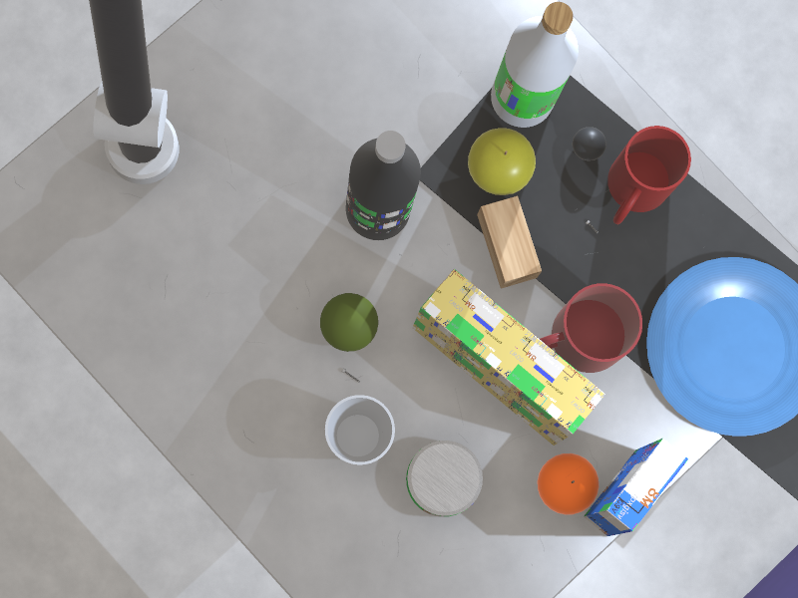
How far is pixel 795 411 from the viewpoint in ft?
6.820

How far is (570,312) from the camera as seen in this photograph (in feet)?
6.872

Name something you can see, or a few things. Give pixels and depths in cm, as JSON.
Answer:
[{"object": "bottle", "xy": [536, 67], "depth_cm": 192.9}, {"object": "box", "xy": [635, 487], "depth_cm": 191.4}]

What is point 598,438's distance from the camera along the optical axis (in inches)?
81.87

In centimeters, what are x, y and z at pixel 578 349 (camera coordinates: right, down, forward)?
(19.8, 5.6, 199.1)

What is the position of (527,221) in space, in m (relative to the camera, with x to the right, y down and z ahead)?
(0.150, -0.091, 2.114)

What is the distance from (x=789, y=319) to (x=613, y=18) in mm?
1112

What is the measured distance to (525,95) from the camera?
2004 millimetres

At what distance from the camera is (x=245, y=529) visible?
204.1 centimetres

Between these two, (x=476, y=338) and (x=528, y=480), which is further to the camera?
(x=528, y=480)

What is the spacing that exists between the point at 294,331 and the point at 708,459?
111.6cm

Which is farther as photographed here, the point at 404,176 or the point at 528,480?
the point at 528,480

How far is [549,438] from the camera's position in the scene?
2052mm

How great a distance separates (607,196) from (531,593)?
0.472 meters

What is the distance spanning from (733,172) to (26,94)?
1198 millimetres

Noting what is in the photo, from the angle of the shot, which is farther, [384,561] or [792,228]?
[792,228]

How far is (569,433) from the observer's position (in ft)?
6.358

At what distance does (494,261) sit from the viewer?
2087 mm
